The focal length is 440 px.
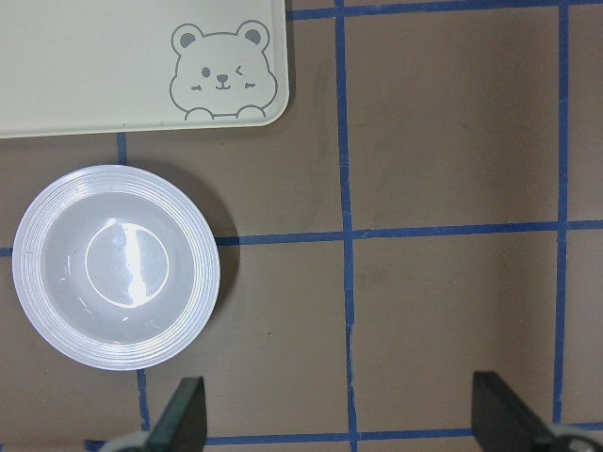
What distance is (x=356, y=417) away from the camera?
0.51 meters

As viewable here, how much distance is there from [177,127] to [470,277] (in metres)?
0.36

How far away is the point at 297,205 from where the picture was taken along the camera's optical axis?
0.48 meters

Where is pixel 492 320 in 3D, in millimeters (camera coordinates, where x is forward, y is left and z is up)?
(494, -210, -111)

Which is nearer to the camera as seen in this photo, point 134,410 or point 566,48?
point 566,48

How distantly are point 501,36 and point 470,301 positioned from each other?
290 millimetres

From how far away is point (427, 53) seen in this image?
464 millimetres

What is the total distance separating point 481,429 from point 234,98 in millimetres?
409

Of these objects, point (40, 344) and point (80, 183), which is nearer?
point (80, 183)

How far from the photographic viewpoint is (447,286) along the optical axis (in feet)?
1.61

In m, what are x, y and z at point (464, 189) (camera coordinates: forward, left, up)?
(0.479, -0.172, 0.037)

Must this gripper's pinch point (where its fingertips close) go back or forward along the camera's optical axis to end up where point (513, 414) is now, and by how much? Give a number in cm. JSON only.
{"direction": "back", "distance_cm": 4.1}

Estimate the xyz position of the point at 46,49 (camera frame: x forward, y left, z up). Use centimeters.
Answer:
(46.6, 28.0, 18.7)

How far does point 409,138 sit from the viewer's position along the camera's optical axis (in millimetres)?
474

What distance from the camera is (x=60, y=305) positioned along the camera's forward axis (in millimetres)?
476

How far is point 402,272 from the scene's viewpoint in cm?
49.0

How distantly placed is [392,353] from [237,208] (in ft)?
0.79

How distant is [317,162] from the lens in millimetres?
478

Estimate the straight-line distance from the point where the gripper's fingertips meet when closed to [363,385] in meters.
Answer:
0.37

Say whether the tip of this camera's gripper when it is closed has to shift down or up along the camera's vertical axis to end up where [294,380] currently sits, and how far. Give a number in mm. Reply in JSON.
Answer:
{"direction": "down", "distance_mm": 123}

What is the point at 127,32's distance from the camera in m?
0.46

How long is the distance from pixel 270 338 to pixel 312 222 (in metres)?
0.14

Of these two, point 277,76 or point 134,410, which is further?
point 134,410

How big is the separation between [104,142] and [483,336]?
47.8 cm

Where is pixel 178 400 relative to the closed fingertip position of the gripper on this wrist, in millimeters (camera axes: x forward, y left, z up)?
(-32, 49, 8)
